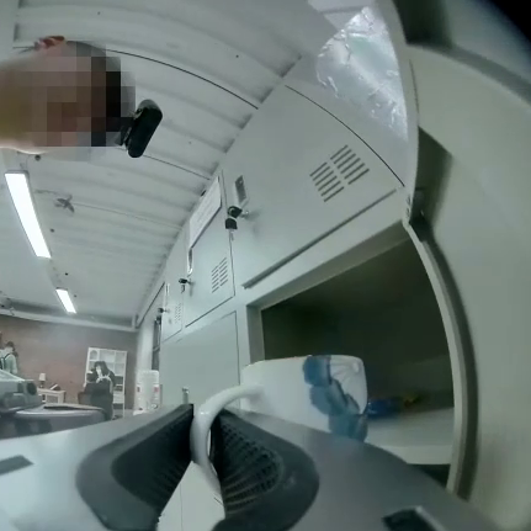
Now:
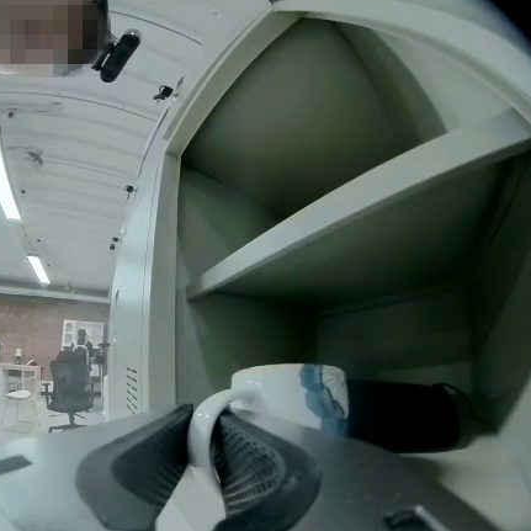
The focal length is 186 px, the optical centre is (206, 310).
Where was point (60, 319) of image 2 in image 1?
[85, 347]
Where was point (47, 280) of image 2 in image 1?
[73, 309]
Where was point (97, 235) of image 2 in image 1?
[124, 271]
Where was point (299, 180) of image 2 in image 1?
[350, 303]
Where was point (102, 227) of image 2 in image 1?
[129, 264]
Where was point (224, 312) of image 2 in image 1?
hidden
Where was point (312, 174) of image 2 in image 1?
[362, 299]
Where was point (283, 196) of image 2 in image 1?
[333, 311]
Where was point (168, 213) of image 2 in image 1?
hidden
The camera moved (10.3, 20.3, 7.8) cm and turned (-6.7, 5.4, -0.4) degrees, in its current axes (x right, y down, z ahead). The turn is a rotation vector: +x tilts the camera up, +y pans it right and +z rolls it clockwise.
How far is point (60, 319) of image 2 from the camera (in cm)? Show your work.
Same point in image 1: (85, 347)
Lens distortion: too large to triangulate
Depth by eye ~ 376.0 cm
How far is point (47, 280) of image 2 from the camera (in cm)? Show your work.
Same point in image 1: (73, 309)
Lens distortion: too large to triangulate
Depth by eye ~ 305.1 cm
